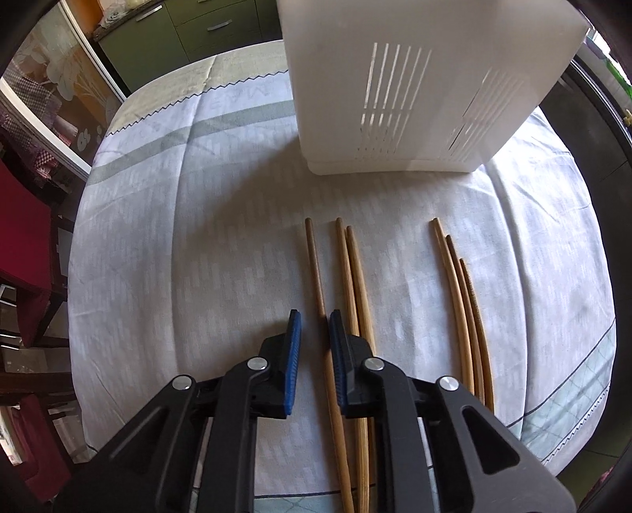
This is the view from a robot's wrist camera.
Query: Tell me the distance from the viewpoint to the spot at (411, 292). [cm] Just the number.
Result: 13.0
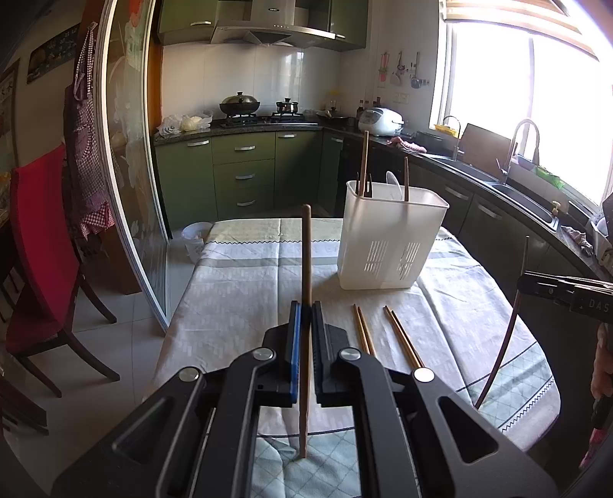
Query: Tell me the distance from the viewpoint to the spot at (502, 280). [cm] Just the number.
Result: 70.5
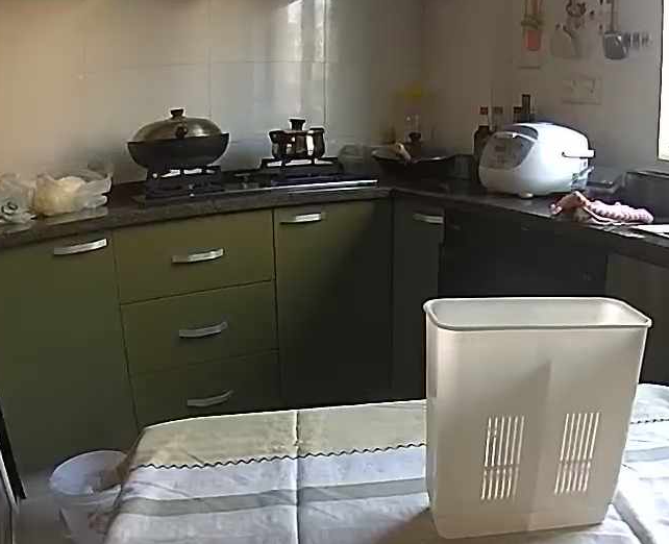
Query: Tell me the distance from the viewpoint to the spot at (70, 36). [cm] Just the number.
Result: 199.0
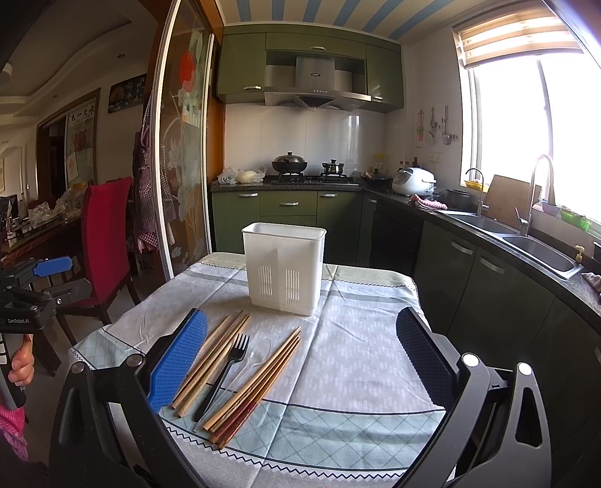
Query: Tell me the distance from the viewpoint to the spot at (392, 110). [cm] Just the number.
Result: 196.0
